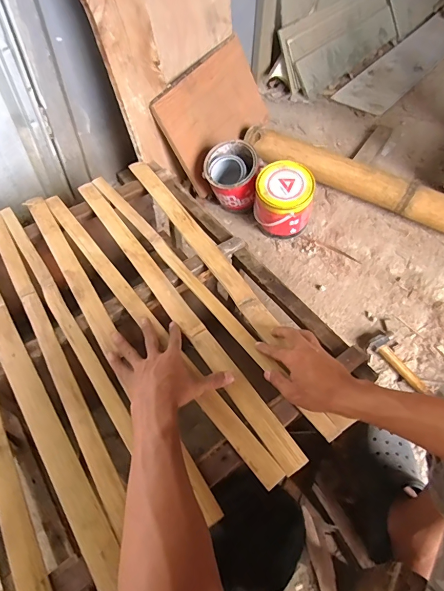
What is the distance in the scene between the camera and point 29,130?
0.948 metres

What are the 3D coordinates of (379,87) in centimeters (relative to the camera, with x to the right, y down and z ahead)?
(64.8, -85.8, 156.3)

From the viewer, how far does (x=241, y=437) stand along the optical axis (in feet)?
1.641

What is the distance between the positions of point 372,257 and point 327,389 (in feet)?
2.244

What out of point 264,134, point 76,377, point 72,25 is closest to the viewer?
point 76,377

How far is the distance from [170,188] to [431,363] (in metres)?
0.724

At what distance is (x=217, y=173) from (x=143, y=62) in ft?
1.057

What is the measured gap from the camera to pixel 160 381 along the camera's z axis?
1.495ft

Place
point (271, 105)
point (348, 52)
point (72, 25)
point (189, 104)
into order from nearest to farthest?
1. point (72, 25)
2. point (189, 104)
3. point (271, 105)
4. point (348, 52)

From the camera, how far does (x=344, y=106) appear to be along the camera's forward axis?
145.9 cm

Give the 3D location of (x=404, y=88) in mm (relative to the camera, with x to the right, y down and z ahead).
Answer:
(757, -861, 1573)

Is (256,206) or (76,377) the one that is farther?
(256,206)

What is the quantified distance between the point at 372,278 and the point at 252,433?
2.180 ft

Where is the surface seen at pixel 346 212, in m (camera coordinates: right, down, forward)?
(0.369, -0.247, 1.123)

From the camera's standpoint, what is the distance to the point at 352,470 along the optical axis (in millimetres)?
724

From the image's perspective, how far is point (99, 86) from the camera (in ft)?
3.333

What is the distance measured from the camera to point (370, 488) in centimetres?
70.8

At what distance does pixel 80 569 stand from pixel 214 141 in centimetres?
108.5

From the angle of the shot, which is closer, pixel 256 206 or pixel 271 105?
pixel 256 206

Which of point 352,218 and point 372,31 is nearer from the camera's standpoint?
point 352,218

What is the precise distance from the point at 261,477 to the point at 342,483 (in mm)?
331

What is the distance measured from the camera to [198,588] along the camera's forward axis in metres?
0.266

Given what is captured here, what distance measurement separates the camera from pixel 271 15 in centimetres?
134.4
